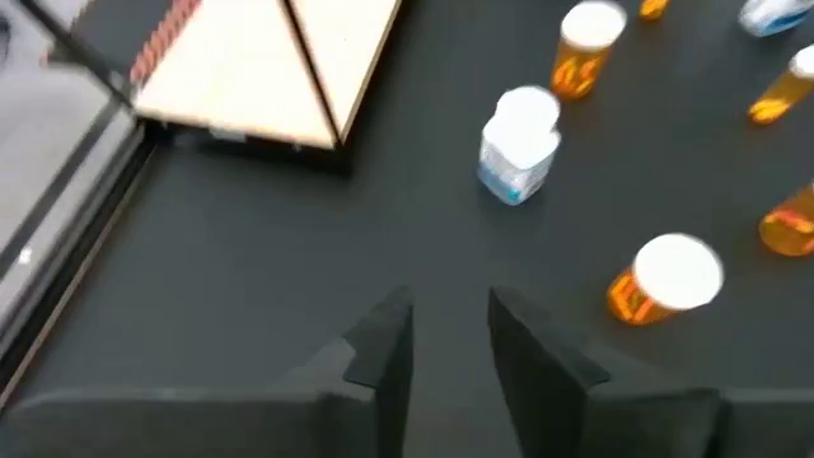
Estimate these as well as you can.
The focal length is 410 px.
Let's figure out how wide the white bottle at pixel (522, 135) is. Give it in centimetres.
5.4 centimetres
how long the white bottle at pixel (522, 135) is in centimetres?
9.0 centimetres
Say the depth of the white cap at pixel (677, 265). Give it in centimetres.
24.4 centimetres
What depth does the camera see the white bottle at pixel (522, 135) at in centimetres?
27.6 centimetres
